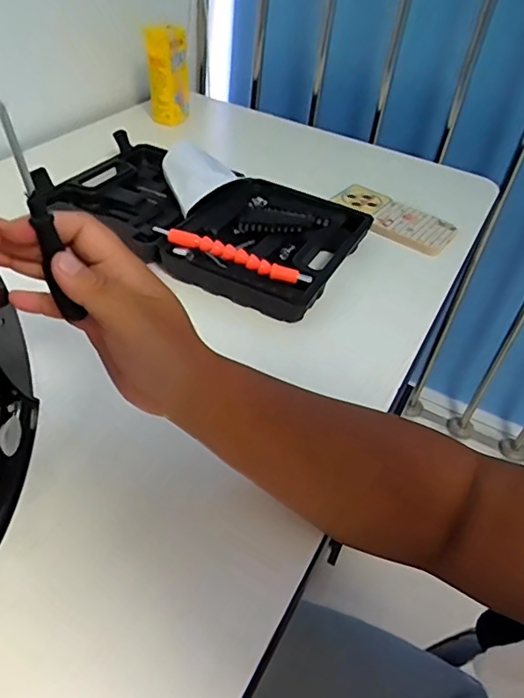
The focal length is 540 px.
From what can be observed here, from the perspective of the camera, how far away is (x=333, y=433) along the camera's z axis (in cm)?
32.8

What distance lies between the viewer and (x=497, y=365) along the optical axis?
1245 mm

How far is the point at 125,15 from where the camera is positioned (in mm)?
1111

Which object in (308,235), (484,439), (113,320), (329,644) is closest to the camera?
(113,320)

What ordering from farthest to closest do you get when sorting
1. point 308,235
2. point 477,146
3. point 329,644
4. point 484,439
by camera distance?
point 484,439
point 477,146
point 308,235
point 329,644

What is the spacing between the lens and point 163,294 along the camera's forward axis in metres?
0.296

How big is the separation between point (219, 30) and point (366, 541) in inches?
44.26

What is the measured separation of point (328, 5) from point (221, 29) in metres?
0.269

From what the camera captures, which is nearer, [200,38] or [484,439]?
[200,38]

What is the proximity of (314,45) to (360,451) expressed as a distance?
939 millimetres

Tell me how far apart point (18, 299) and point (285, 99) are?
3.004 feet

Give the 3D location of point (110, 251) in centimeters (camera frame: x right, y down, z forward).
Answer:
(-8.1, -5.2, 28.8)

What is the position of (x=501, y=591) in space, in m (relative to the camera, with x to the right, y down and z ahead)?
(0.146, 0.147, 0.328)

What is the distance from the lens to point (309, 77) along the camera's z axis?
1066 mm

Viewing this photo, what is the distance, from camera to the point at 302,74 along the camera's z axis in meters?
1.063

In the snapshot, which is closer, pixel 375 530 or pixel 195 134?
pixel 375 530

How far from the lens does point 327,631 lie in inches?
20.31

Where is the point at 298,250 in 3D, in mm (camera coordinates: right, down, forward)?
(42, -115, 626)

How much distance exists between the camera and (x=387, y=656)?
1.647 ft

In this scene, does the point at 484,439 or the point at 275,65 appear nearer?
the point at 275,65

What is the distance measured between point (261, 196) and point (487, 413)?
0.912 metres

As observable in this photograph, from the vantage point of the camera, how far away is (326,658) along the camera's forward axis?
48.6 centimetres

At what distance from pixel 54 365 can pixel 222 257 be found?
200 mm
